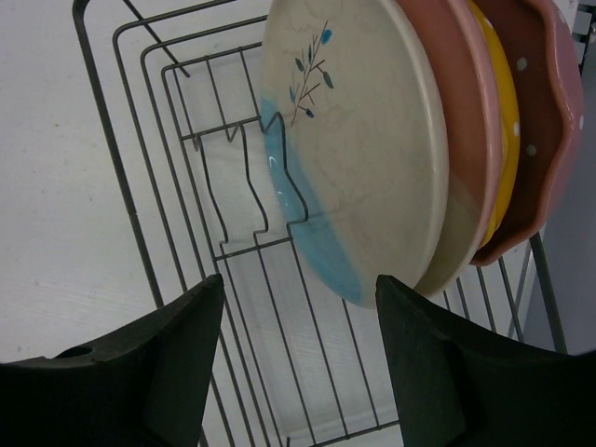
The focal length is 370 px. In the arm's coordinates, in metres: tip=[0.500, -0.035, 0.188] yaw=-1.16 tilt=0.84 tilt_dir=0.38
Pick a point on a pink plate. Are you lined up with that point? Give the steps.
Pink plate: at (533, 30)
Spot straight below the gripper: (292, 249)
Offset right in the image ≈ 0.107 m
Offset up in the image ≈ 0.110 m
Image right, in the arm's axes = (cos(yaw), sin(yaw)) = (cos(-1.16), sin(-1.16)) = (0.399, -0.917)
Image up, in the arm's axes = (-sin(yaw), cos(yaw)) = (0.917, 0.399)
Move = offset right × image right + offset up × image up = 0.107 × (0.399, -0.917) + 0.110 × (0.917, 0.399) = (0.144, -0.054) m
Goal = tip + move = (0.500, -0.035) + (0.144, -0.054) = (0.644, -0.089) m
Length of the move = √(0.144² + (-0.054)²) = 0.154 m
Lined up (within 0.02 m)? 0.154 ≥ 0.02, so no
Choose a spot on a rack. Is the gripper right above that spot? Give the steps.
Rack: at (299, 349)
Spot straight below the gripper: (292, 249)
Offset right in the image ≈ 0.005 m
Offset up in the image ≈ -0.096 m
Image right, in the arm's axes = (cos(yaw), sin(yaw)) = (cos(-1.16), sin(-1.16)) = (0.399, -0.917)
Image up, in the arm's axes = (-sin(yaw), cos(yaw)) = (0.917, 0.399)
Move = offset right × image right + offset up × image up = 0.005 × (0.399, -0.917) + (-0.096) × (0.917, 0.399) = (-0.086, -0.043) m
Goal = tip + move = (0.500, -0.035) + (-0.086, -0.043) = (0.414, -0.078) m
Length of the move = √((-0.086)² + (-0.043)²) = 0.096 m
Lined up (within 0.02 m)? 0.096 ≥ 0.02, so no
